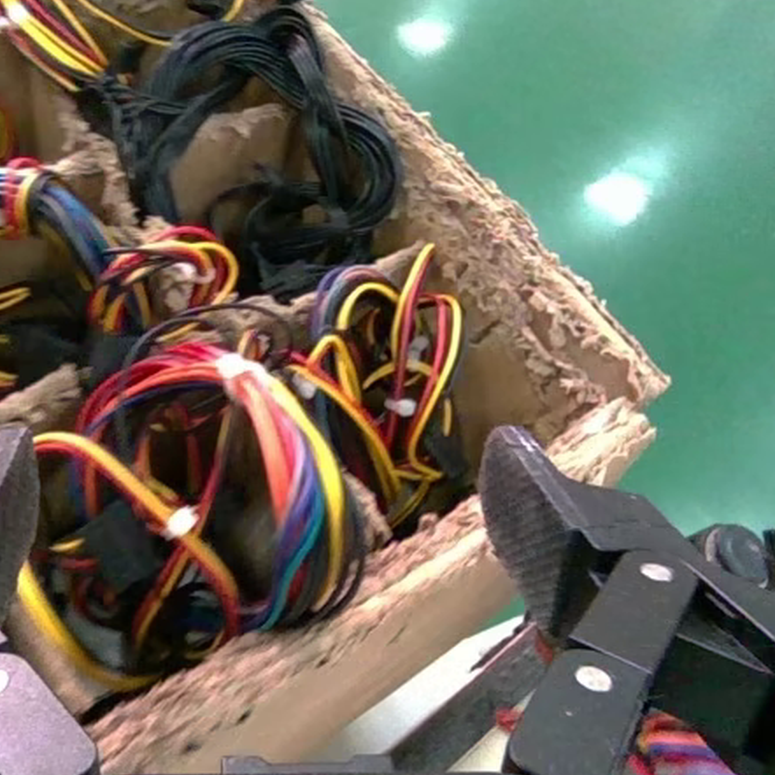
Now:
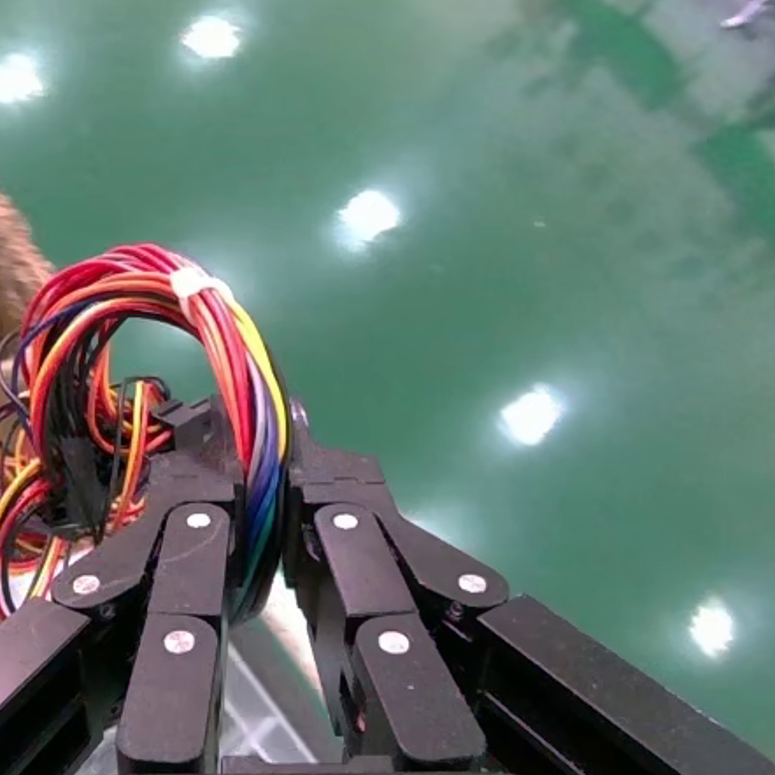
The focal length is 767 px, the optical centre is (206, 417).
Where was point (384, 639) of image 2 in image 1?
on the gripper
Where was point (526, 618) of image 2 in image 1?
on the gripper
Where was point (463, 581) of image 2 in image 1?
on the gripper
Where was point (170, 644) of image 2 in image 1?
on the gripper
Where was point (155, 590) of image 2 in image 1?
on the gripper
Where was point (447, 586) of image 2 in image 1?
on the gripper
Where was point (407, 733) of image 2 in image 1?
on the gripper
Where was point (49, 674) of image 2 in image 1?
on the gripper
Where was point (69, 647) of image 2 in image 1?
on the gripper
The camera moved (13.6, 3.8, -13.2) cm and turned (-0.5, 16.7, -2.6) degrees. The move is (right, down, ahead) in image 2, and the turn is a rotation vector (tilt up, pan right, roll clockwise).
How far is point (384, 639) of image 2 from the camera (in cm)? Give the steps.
Match in image 1: it moves with the camera, so can't triangulate
Depth ≈ 8.9 cm
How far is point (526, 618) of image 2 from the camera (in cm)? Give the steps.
Match in image 1: it moves with the camera, so can't triangulate
Depth ≈ 9.4 cm
